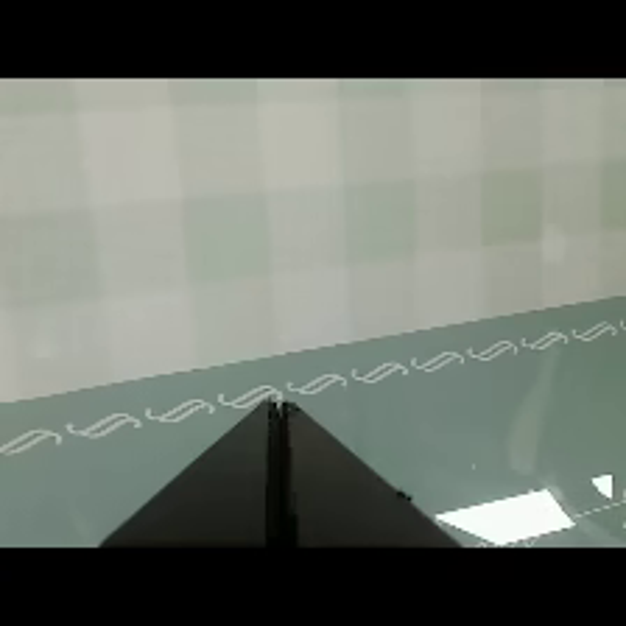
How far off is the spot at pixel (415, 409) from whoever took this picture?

0.356m.

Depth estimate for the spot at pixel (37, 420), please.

0.292m.

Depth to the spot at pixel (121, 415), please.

0.304m.

